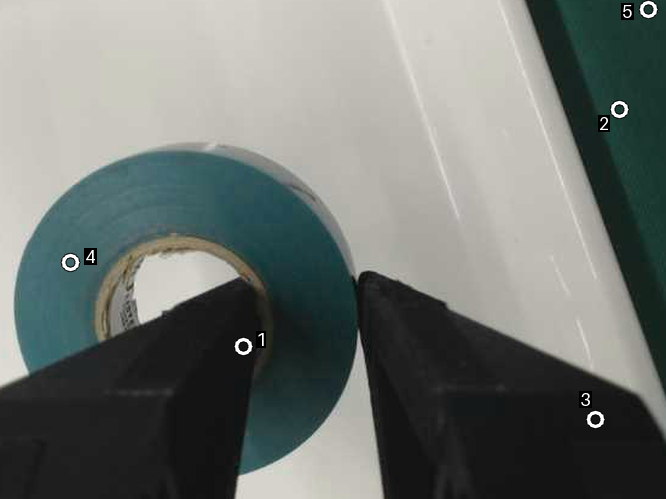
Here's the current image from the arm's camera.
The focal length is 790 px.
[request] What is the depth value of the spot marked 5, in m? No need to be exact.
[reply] 0.28 metres
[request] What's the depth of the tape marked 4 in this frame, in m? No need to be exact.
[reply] 0.14 metres
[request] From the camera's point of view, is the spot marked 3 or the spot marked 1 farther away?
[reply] the spot marked 1
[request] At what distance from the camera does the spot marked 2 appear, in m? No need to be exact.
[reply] 0.27 metres
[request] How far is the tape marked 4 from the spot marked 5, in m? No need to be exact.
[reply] 0.23 metres
